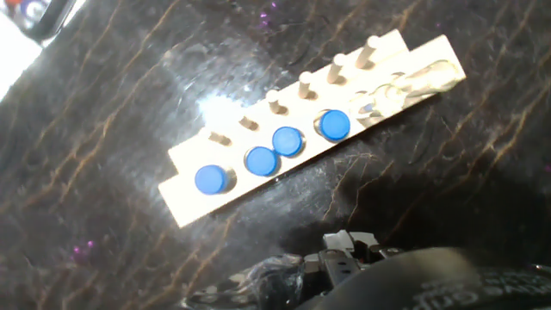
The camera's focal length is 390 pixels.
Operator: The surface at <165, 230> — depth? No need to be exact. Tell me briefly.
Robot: 37 cm or so.
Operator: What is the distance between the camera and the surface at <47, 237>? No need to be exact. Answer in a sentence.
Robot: I'd estimate 37 cm.
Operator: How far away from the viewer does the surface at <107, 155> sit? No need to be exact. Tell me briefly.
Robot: Approximately 37 cm.
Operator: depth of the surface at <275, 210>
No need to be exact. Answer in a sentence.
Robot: The surface at <275, 210> sits about 37 cm away.
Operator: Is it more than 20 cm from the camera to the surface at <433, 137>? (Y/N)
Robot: Y.
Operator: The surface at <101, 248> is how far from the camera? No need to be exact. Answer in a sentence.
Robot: It's 37 cm away.
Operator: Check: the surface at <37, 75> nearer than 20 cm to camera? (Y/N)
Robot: N.
